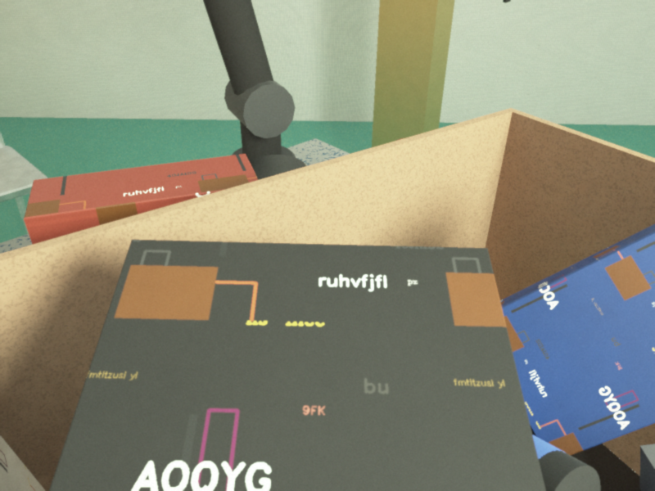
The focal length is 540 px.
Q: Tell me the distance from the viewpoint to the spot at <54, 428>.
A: 36.4 centimeters
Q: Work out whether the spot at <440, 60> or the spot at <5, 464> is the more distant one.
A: the spot at <440, 60>
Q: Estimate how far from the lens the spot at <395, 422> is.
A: 20.5 centimeters
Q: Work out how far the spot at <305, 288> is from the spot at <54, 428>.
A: 23.3 centimeters
